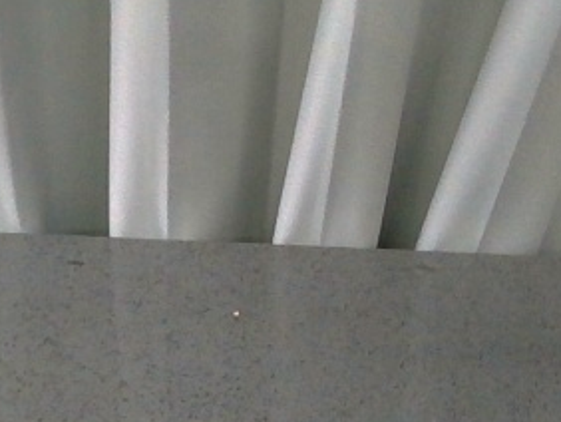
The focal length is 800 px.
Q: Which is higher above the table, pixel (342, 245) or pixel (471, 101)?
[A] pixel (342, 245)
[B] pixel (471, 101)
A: B
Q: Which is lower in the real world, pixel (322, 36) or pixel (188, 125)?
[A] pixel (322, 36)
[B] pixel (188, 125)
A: B
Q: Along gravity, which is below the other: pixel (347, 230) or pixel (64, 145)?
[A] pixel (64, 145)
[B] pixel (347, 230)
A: B
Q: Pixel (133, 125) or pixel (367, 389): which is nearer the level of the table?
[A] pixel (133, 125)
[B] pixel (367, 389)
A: B
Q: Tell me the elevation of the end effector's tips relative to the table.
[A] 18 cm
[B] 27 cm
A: B
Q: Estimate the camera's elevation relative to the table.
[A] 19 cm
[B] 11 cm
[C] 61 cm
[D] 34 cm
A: D
